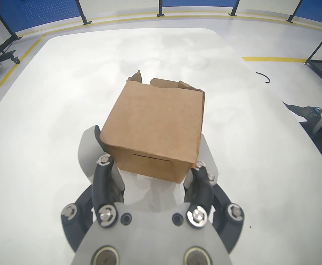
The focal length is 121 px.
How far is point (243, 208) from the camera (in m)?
0.136
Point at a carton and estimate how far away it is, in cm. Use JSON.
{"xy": [156, 121], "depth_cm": 10.4}
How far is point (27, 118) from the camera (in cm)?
20.7
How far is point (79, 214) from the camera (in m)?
0.068
